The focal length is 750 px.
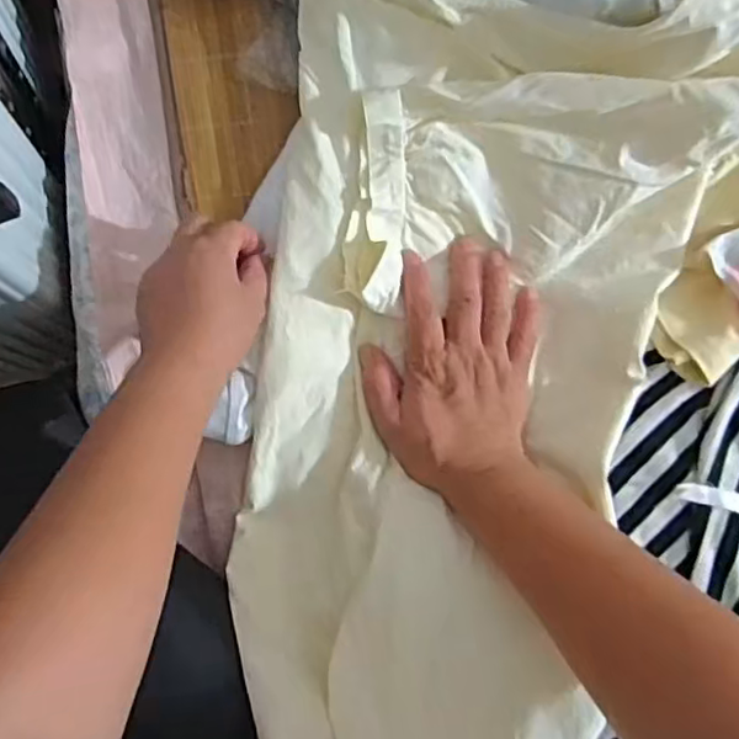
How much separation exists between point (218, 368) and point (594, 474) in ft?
0.768

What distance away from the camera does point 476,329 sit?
48.9cm

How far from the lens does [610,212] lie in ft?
1.573

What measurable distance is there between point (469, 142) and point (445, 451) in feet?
0.641

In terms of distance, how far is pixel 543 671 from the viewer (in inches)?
17.81

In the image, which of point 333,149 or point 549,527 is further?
point 333,149

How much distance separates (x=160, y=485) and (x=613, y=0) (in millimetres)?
368

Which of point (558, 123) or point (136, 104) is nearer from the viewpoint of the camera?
point (558, 123)

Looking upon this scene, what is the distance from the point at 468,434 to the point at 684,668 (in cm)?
16.2

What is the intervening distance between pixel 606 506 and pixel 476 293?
14.8 cm

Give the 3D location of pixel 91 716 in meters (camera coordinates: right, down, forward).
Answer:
(-0.105, 0.128, 0.280)

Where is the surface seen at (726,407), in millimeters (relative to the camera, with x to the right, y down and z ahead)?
(208, 20, 482)

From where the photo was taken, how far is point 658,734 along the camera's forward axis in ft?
1.189

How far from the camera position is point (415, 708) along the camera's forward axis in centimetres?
43.7

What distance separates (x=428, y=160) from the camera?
48.3 cm

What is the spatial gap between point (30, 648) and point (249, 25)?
0.430m

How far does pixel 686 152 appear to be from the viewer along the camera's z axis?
456 mm

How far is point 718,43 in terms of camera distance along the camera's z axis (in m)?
0.416

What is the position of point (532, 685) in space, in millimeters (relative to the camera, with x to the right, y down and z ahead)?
(87, 175, 450)

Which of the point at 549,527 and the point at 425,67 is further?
the point at 425,67

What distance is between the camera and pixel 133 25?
51.7 cm
